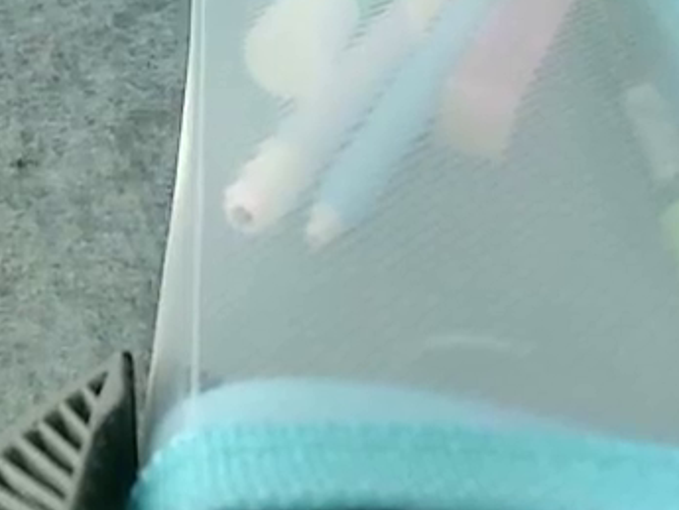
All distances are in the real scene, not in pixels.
Operator: how far away is the spot at column 422, row 144 from the spot at column 61, row 432
Robot: Roughly 4.6 inches.
Operator: how far away is the spot at column 654, row 190 from the spot at column 589, row 345
Robot: Roughly 1.6 inches.
Operator: how far away is the spot at column 420, row 193 from the spot at column 662, row 195
Robot: Roughly 2.0 inches.
Operator: What's the range from the camera to the spot at column 654, row 190?
Robot: Roughly 7.6 inches.
Operator: Which is at a greater distance from the camera, the spot at column 176, row 75 or the spot at column 422, row 144?
Robot: The spot at column 176, row 75.
